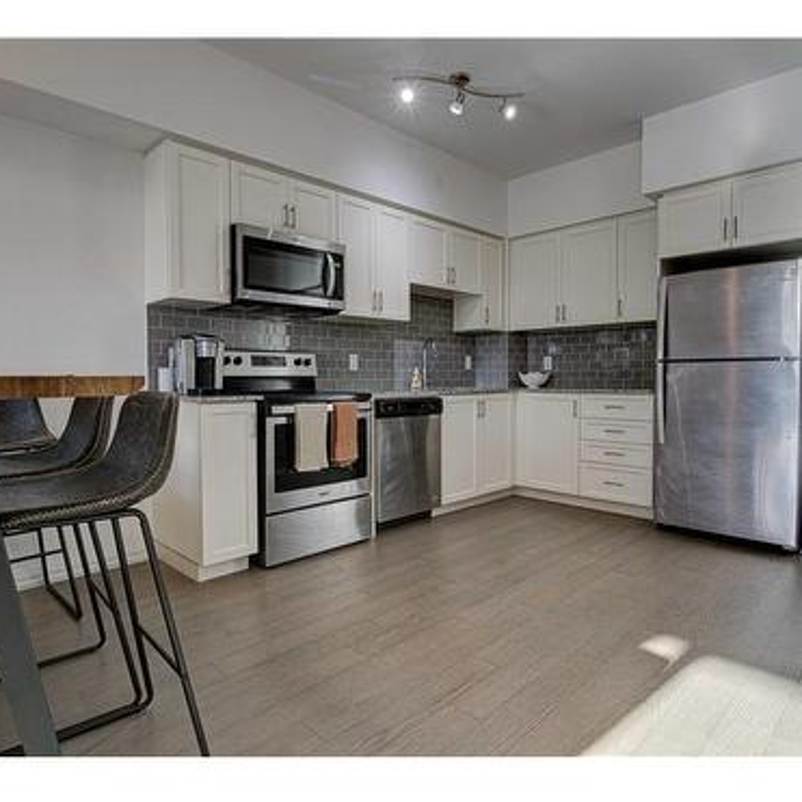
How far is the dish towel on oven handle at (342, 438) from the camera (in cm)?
309.8
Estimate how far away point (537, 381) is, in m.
4.656
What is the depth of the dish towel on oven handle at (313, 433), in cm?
295.3
